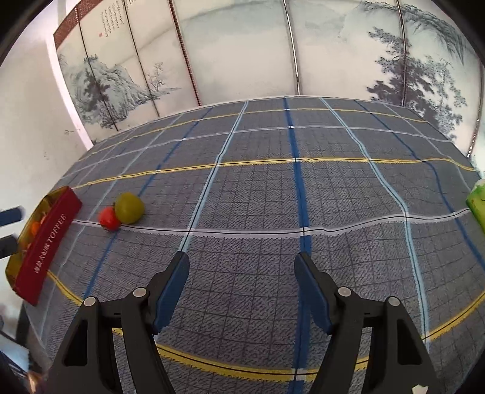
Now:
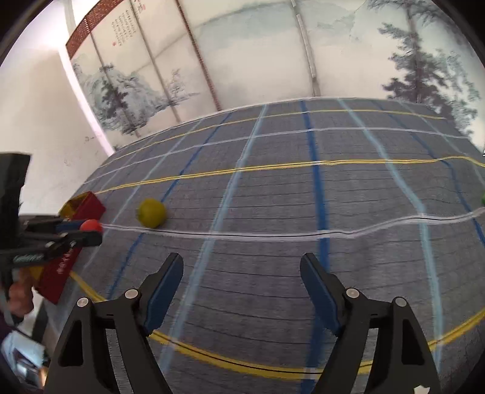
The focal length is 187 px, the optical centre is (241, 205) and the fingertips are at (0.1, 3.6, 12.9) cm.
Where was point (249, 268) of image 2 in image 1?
[229, 267]
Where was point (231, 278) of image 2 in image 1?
[210, 277]
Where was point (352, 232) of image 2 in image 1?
[335, 229]
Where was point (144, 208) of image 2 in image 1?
[121, 203]
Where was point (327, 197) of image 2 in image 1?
[309, 194]
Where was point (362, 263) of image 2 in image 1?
[345, 261]
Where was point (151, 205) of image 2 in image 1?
[129, 200]
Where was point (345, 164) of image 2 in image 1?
[327, 161]
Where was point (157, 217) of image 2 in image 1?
[134, 213]
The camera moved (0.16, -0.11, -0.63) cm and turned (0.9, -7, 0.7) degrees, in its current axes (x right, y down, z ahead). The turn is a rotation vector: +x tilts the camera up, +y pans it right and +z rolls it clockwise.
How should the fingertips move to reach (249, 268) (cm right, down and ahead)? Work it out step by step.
Same point in image 1: (229, 267)
Lens distortion: small
Without the rotation = (229, 267) rotated by (-0.9, 7, -0.7) degrees = (253, 270)
Disparity in x = 253 − 249 = 4 px, too small to triangulate
Depth by eye ≈ 14.3 cm
Right of the camera ≈ 0.6 cm
Down from the camera ≈ 5.1 cm
Offset = (right, down, depth) − fingertips = (0.6, 5.1, 14.3) − (0.1, 3.6, 12.9) = (0.5, 1.5, 1.4) cm
Would closing now pinch that exact spot? maybe
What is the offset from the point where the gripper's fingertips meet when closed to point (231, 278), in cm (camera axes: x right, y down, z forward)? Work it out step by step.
Same point in image 1: (210, 277)
Lens distortion: small
Without the rotation = (210, 277) rotated by (-0.9, 7, -0.7) degrees = (234, 280)
Disparity in x = 234 − 231 = 3 px, too small to triangulate
Depth by eye ≈ 14.1 cm
Right of the camera ≈ -0.8 cm
Down from the camera ≈ 5.9 cm
Offset = (right, down, depth) − fingertips = (-0.8, 5.9, 14.1) − (0.1, 3.6, 12.9) = (-0.9, 2.3, 1.2) cm
Would closing now pinch that exact spot? no
